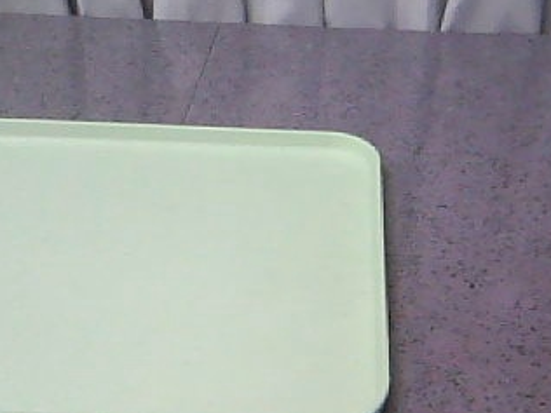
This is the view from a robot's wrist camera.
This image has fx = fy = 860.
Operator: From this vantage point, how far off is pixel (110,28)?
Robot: around 74.8 centimetres
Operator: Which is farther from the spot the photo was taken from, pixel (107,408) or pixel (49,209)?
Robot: pixel (49,209)
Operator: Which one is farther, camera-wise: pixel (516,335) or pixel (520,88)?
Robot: pixel (520,88)
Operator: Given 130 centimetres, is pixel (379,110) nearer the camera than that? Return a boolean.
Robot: true
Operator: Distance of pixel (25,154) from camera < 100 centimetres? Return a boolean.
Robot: true
